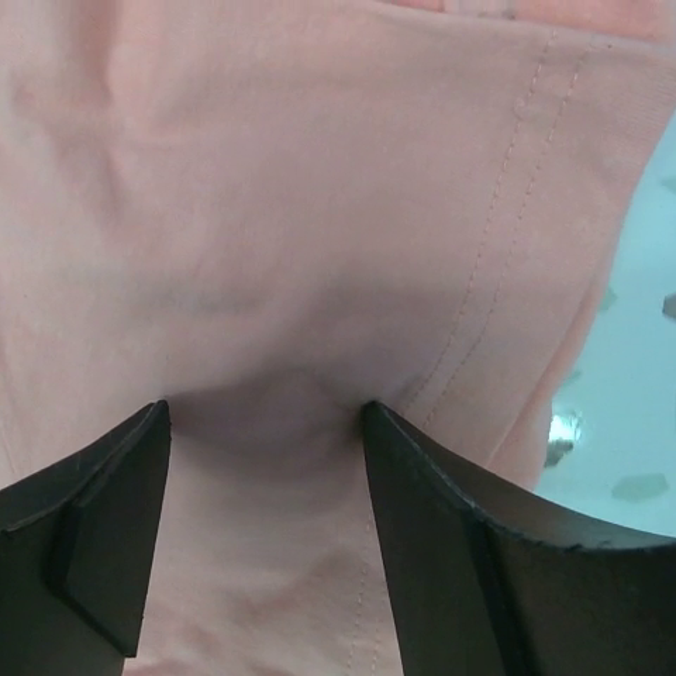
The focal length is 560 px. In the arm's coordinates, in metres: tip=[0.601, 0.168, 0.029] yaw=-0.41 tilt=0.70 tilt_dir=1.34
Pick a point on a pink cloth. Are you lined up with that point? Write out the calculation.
Pink cloth: at (266, 214)
Going straight down, the gripper lands at: (266, 410)
Gap right in the picture ≈ 0.001 m
Gap up in the picture ≈ 0.051 m
Picture right, in the arm's axes = (cos(yaw), sin(yaw)) = (cos(-0.41), sin(-0.41)) = (0.917, -0.399)
Picture up, in the arm's axes = (-sin(yaw), cos(yaw)) = (0.399, 0.917)
Move = gap right · picture right + gap up · picture up = 0.001 · (0.917, -0.399) + 0.051 · (0.399, 0.917) = (0.021, 0.046) m
Target = tip + move = (0.601, 0.168) + (0.021, 0.046) = (0.622, 0.214) m
Length of the move = √(0.021² + 0.046²) = 0.051 m
Lined up (within 0.02 m)? 0.051 ≥ 0.02, so no
